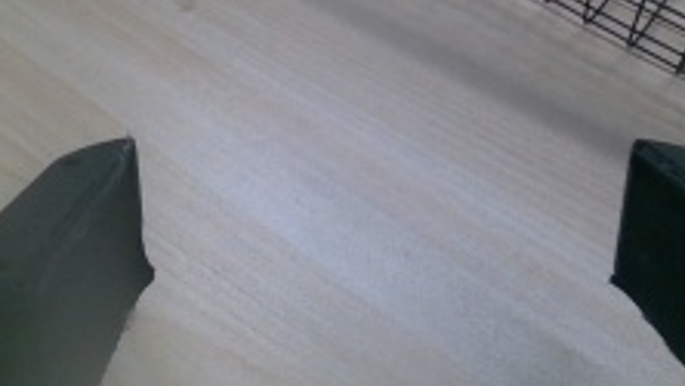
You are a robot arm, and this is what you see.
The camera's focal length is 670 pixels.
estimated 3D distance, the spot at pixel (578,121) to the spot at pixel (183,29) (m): 0.116
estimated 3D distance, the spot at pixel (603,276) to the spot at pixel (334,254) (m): 0.059
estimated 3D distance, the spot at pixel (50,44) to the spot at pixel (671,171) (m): 0.184
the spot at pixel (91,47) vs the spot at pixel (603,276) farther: spot at pixel (91,47)
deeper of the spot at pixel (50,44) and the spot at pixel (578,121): spot at pixel (50,44)
